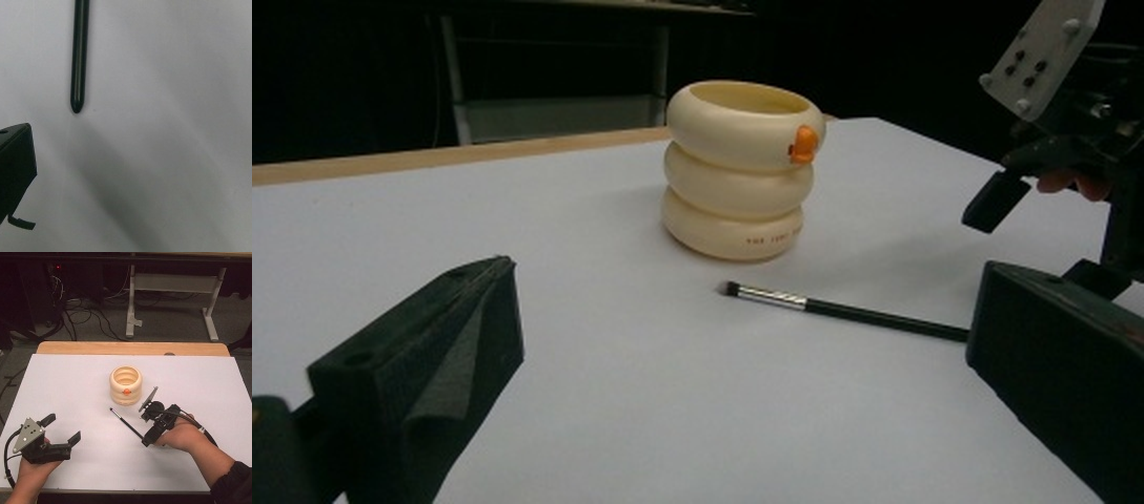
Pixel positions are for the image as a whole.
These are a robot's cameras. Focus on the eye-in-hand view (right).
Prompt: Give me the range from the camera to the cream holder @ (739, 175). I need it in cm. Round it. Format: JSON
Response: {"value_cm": 27}

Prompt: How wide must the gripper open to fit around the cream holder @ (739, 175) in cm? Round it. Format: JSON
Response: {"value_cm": 9}

